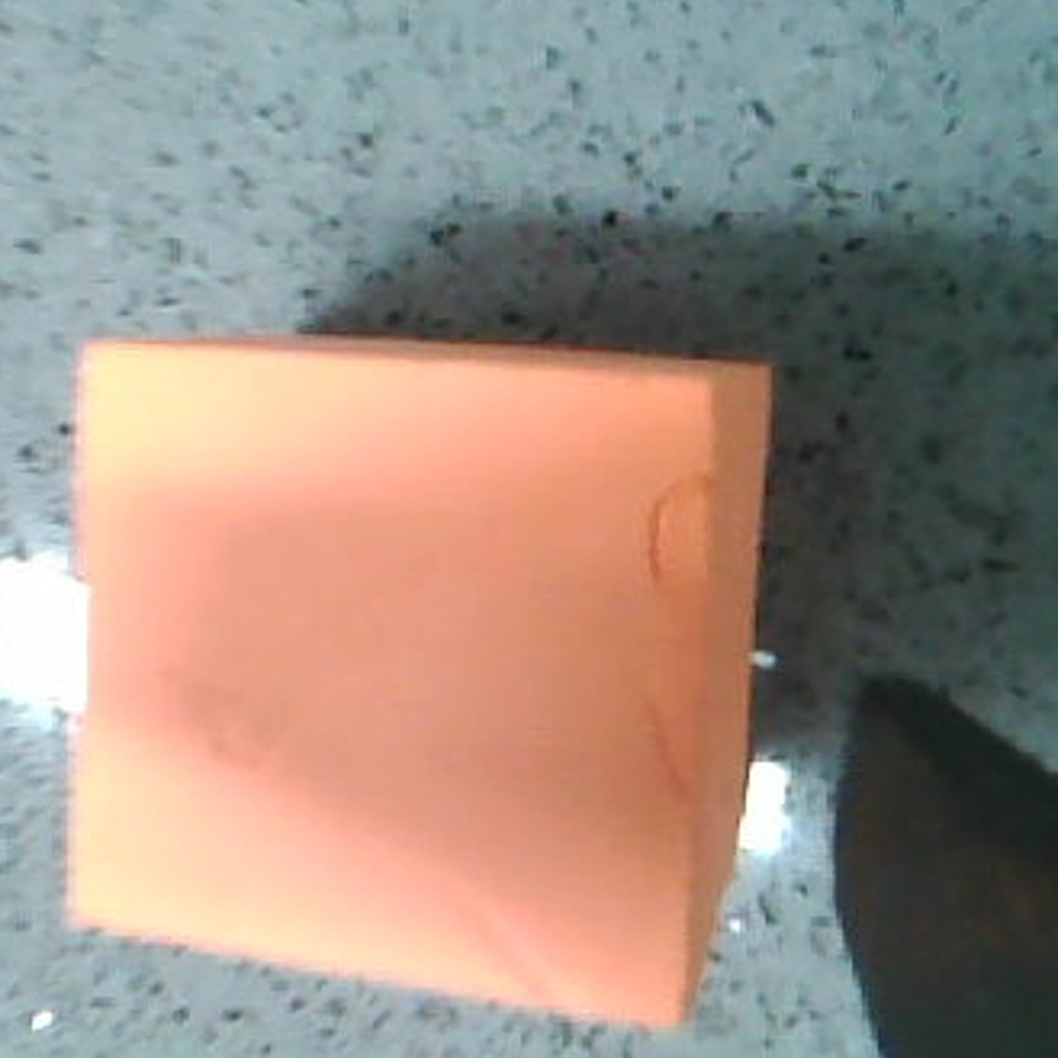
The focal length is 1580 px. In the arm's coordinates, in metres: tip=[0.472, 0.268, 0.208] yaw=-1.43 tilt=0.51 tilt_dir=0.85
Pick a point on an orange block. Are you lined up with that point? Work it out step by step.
Orange block: pixel (419, 725)
Going straight down, the gripper lands at: (465, 734)
Gap right in the picture ≈ -0.004 m
Gap up in the picture ≈ 0.001 m
Picture right, in the arm's axes = (cos(yaw), sin(yaw)) = (cos(-1.43), sin(-1.43)) = (0.140, -0.990)
Picture up, in the arm's axes = (-sin(yaw), cos(yaw)) = (0.990, 0.140)
Move = gap right * picture right + gap up * picture up = -0.004 * (0.140, -0.990) + 0.001 * (0.990, 0.140) = (0.000, 0.004) m
Target = tip + move = (0.472, 0.268) + (0.000, 0.004) = (0.472, 0.272) m
Length of the move = sqrt(0.000^2 + 0.004^2) = 0.004 m
Lined up (within 0.02 m)? 0.004 < 0.02, so yes
